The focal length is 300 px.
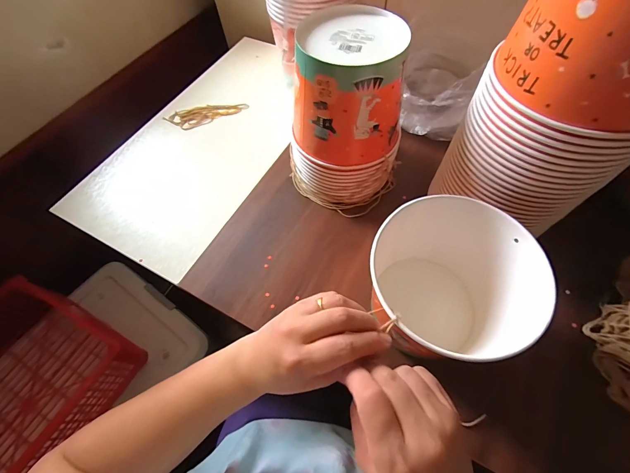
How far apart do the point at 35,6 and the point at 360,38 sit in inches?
29.35

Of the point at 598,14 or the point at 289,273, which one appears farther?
the point at 289,273

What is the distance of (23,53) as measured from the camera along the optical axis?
0.652 m

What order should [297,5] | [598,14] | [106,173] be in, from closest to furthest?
1. [598,14]
2. [297,5]
3. [106,173]

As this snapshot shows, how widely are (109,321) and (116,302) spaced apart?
0.056 metres

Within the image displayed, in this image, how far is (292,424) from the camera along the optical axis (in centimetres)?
48.2

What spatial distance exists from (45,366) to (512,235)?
1.058 m

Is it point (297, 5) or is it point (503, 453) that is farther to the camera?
point (297, 5)

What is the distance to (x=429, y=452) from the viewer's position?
179mm

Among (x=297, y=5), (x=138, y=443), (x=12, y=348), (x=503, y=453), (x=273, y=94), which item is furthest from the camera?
(x=12, y=348)

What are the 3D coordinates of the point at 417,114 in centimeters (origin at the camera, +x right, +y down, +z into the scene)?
(17.8, -21.1, 51.8)

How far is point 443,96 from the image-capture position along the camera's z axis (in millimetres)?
432

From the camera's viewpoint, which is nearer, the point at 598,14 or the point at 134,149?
the point at 598,14

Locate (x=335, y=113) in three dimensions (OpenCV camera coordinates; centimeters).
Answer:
(2.5, -14.8, 35.9)

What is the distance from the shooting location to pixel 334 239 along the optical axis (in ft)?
1.499

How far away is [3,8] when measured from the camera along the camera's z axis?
1.863 ft

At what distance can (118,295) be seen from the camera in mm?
866

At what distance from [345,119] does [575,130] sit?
220 millimetres

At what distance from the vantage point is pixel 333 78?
1.075 feet

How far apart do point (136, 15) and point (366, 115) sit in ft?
3.287

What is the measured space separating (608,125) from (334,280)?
320mm

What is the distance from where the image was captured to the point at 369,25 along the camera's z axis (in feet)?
1.211

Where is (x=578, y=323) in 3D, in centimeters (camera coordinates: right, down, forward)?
(33.6, 11.1, 38.2)
